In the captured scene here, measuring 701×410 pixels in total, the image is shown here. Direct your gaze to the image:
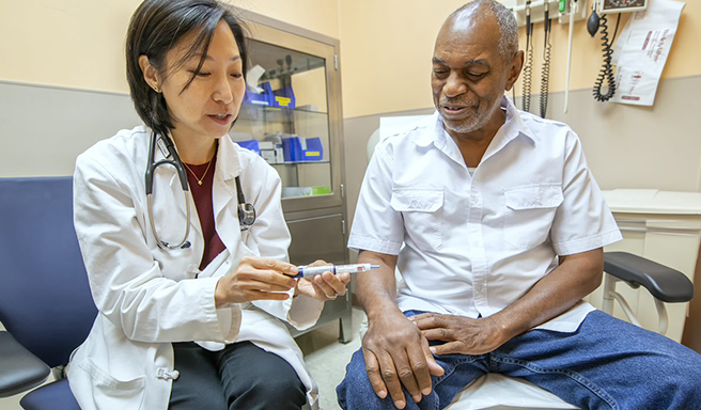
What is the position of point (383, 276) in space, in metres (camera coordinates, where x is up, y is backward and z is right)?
(-0.19, -1.00, 0.09)

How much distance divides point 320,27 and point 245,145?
1.13 m

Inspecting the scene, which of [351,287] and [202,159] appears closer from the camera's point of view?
[202,159]

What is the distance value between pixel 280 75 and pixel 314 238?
3.07ft

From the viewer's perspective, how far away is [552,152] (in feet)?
3.40

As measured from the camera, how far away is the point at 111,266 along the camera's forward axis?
0.77m

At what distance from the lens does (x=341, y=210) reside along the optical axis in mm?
2075

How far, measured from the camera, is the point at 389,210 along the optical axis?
106cm

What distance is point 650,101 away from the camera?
1.53m

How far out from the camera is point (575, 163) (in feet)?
3.39

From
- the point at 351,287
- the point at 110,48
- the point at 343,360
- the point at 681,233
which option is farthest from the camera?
the point at 351,287

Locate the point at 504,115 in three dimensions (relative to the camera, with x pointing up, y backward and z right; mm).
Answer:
(268, -1120, 463)

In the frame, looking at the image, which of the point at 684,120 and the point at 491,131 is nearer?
the point at 491,131

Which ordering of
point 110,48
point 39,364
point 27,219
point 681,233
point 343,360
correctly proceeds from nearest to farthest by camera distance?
1. point 39,364
2. point 27,219
3. point 681,233
4. point 110,48
5. point 343,360

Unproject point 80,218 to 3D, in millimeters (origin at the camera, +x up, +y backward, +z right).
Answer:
(-29, -790, -588)

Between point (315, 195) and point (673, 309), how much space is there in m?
1.50

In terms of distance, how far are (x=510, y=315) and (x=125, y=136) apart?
3.41ft

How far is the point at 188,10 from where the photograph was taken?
0.82 metres

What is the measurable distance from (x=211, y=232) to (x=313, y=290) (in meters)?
0.33

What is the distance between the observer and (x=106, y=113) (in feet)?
4.92

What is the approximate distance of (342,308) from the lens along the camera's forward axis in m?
2.04

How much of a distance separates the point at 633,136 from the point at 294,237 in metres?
1.57

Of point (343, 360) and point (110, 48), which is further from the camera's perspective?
point (343, 360)
